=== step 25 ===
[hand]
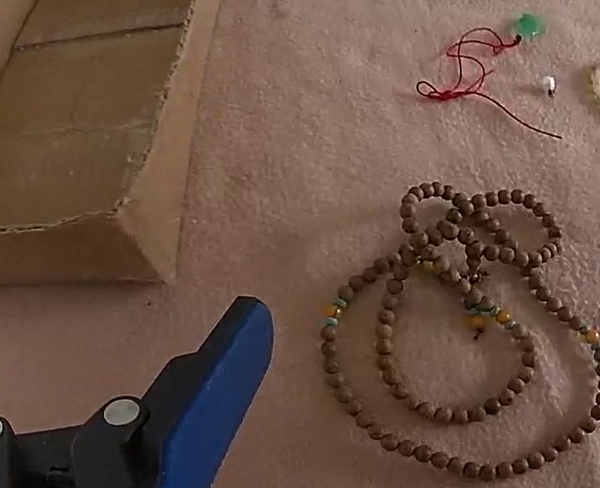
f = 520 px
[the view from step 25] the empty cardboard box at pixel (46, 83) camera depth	29.1 cm
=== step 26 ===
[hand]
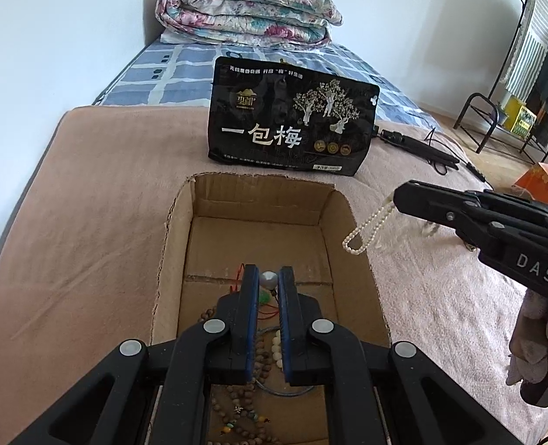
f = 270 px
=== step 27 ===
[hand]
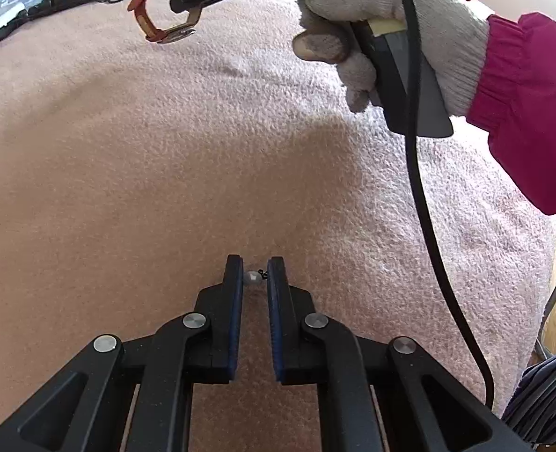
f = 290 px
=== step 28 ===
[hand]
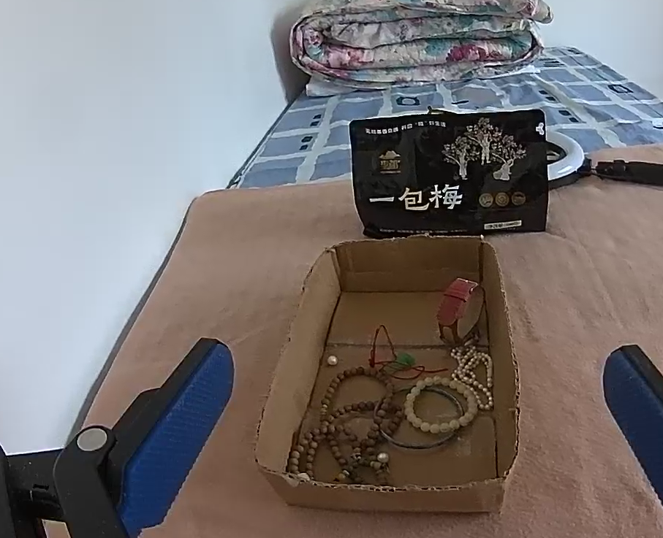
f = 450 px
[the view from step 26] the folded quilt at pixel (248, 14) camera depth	80.0 cm
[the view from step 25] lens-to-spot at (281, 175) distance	24.5 cm
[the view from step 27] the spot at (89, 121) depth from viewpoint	15.5 cm
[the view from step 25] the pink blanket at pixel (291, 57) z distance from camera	27.9 cm
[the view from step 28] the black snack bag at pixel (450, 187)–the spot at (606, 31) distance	152.2 cm
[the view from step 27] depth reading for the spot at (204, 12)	24.8 cm
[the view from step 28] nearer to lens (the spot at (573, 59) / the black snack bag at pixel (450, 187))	the black snack bag at pixel (450, 187)
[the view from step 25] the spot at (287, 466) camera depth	18.8 cm
